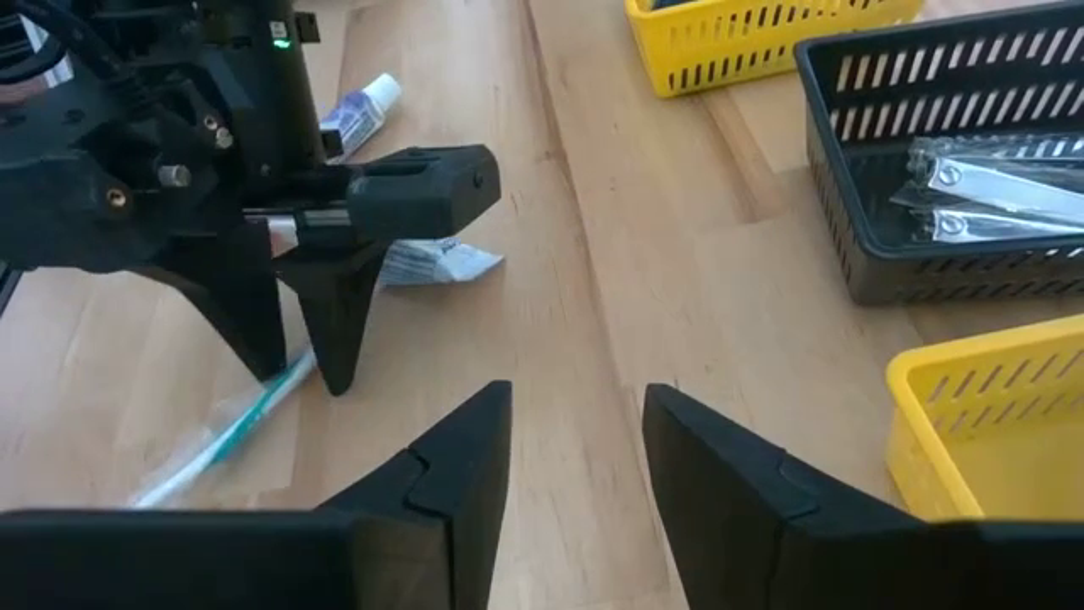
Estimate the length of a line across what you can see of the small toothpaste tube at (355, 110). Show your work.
Actual span ≈ 2.7 cm
Edges: (342, 97), (376, 131)
Span in the image = √((376 - 342)² + (131 - 97)²) = 48 px
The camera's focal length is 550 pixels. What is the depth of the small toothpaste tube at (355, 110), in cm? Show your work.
Depth = focal length · actual span / span in the image = 550 · 2.7 / 48 = 30.9 cm
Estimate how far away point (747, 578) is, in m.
0.065
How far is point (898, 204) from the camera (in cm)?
22.8
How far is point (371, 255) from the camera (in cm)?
21.3
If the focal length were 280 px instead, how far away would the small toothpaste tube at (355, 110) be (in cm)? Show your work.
Depth = focal length · actual span / span in the image = 280 · 2.7 / 48 = 15.8 cm
